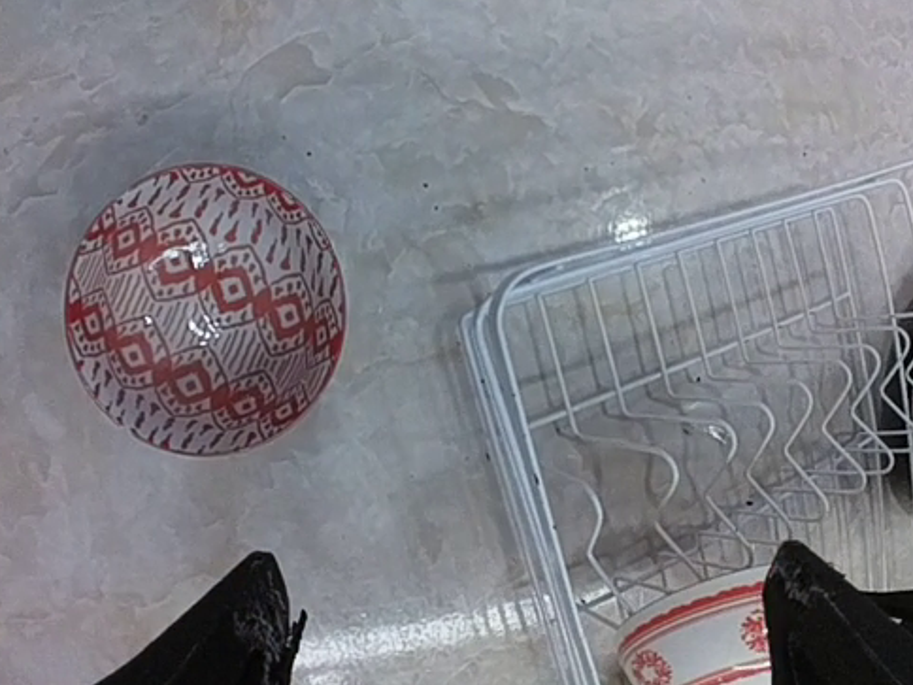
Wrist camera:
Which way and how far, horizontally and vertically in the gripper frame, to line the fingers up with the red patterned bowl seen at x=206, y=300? Left by 117 mm / down by 30 mm
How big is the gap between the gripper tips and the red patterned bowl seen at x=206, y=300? 184 mm
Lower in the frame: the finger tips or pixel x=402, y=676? Pixel x=402, y=676
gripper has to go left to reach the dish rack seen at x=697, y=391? No
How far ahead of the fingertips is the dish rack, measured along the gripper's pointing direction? 251 mm
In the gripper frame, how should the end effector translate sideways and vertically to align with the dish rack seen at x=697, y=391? Right by 109 mm / down by 158 mm
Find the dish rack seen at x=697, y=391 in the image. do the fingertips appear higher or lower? Lower
